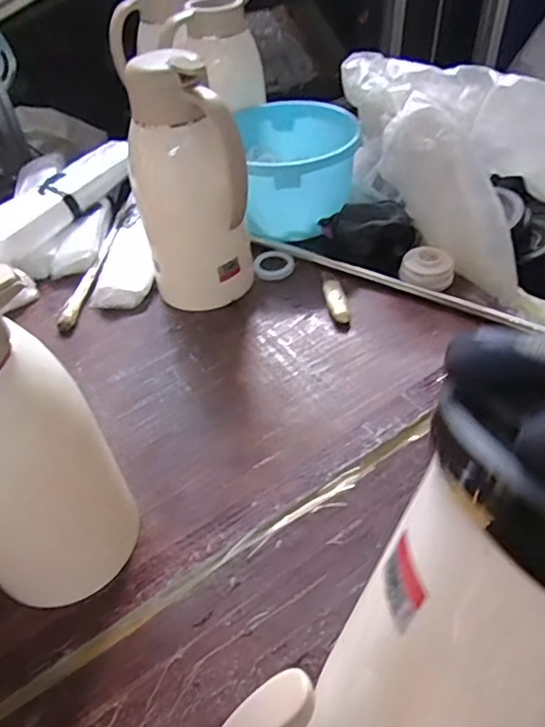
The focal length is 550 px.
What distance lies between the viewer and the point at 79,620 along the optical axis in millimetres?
458

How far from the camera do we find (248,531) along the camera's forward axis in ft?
1.63

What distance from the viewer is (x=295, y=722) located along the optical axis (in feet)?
0.80

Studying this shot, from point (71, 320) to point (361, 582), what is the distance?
0.48 meters

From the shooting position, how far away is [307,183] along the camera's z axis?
0.74 metres

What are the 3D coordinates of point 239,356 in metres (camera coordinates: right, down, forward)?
(-0.039, -0.008, 0.656)

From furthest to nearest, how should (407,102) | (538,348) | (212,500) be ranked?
1. (407,102)
2. (212,500)
3. (538,348)

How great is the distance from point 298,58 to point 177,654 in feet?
8.40

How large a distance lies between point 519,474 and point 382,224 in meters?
0.61

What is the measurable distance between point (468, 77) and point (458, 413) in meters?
0.76

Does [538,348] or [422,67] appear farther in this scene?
[422,67]

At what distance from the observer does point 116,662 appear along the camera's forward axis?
42.7 centimetres

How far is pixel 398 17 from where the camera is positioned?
2.21m

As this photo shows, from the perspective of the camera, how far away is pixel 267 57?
246.4 cm

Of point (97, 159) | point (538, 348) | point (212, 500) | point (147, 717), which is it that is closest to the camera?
point (538, 348)

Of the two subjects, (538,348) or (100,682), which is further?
(100,682)

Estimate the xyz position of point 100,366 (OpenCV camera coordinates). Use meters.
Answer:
(-0.206, 0.003, 0.665)

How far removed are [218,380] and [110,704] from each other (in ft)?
1.07

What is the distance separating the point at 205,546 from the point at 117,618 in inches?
3.52

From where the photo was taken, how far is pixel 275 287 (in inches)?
29.66

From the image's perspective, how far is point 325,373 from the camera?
2.045 feet

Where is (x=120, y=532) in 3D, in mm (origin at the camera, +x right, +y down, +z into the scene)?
(-129, 143, 469)

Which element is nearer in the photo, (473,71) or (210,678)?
(210,678)
